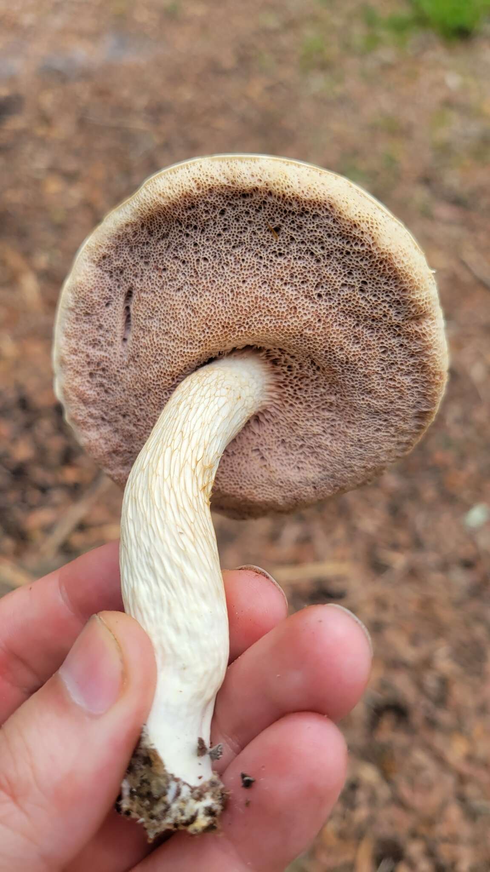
- How long is the mushroom stem seen at [182, 590], as best you can tell? Answer in centimeters. Use a full sentence.
- Judging from the image, the mushroom stem seen at [182, 590] is about 9.1 cm long.
- Any idea how wide the mushroom stem seen at [182, 590] is? Answer in centimeters. Use a full sentence.
- Side to side, the width of the mushroom stem seen at [182, 590] is about 2.0 cm.
- Tell me the distance from the camera to the mushroom stem seen at [182, 590]. Answer in centimeters. Use a full sentence.
- In camera coordinates, the mushroom stem seen at [182, 590] has a depth of 13.9 cm.
